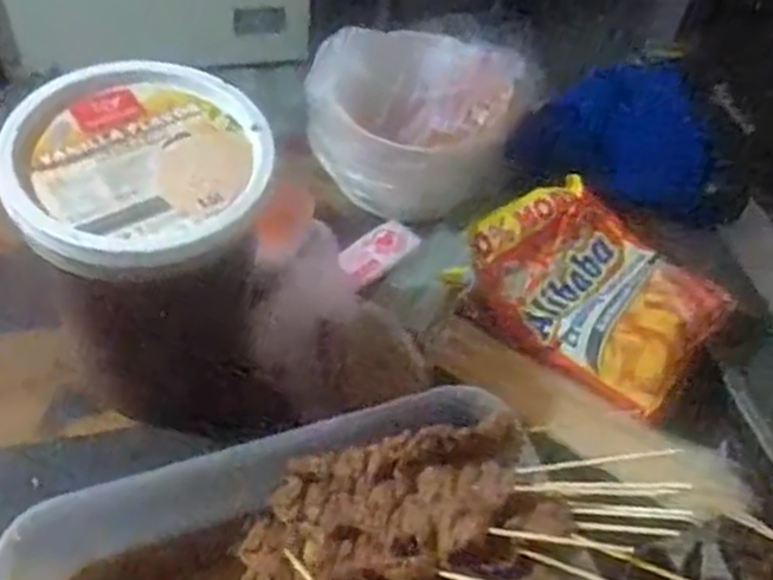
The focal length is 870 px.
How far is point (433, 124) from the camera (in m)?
0.755
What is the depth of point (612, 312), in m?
0.736
